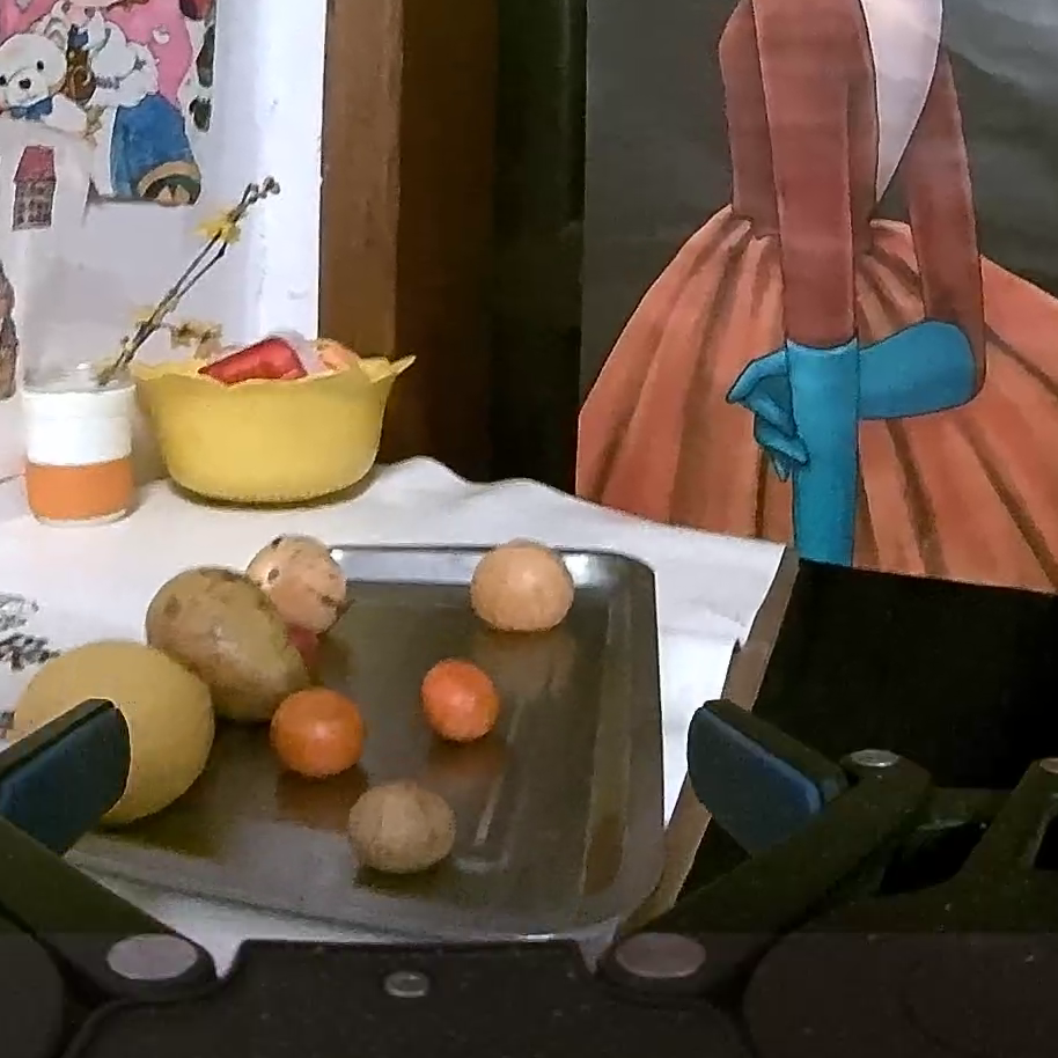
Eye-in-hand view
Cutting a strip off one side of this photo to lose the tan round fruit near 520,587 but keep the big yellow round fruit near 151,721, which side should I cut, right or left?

right

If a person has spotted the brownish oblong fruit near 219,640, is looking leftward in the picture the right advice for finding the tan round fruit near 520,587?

no

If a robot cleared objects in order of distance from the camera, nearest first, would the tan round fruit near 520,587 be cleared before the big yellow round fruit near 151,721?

no

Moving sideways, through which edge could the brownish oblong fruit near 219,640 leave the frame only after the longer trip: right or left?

right

